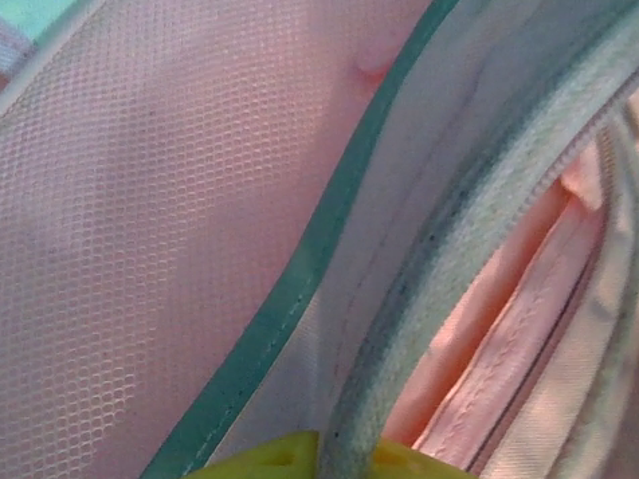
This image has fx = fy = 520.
> How far away does point column 38, row 289 sit from the point where this was shot? Reply in plain English.
The distance from the camera to point column 38, row 289 comes out to 12.6 cm.
> How far away from the viewer does point column 210, row 98 sit? Reply in plain English.
The camera is separated from point column 210, row 98 by 14.9 cm.
> What's the z-distance of point column 355, row 404 from the camera? Reply in plain English.
The picture puts point column 355, row 404 at a depth of 6.6 cm.
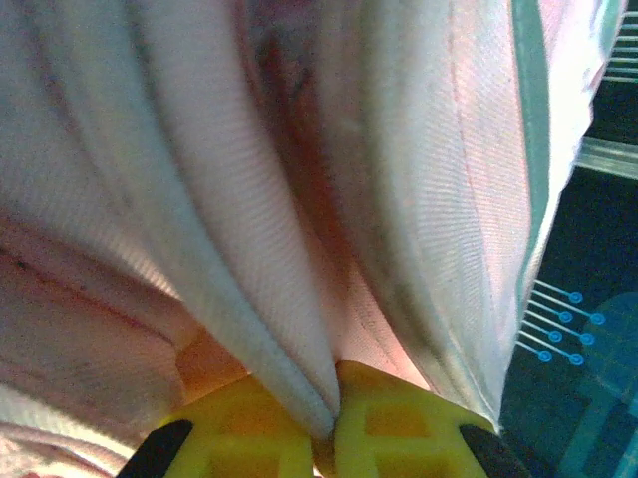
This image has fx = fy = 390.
> How far away does point column 244, row 398 sit from the point where this was shot? Reply in plain English.
The distance from the camera to point column 244, row 398 comes out to 7.0 cm.
> How far away from the viewer does point column 554, row 350 sit? Reply in plain English.
The camera is separated from point column 554, row 350 by 62.1 cm.
> What's the z-distance of point column 612, row 246 from the camera? Reply in plain English.
The picture puts point column 612, row 246 at a depth of 63.4 cm.
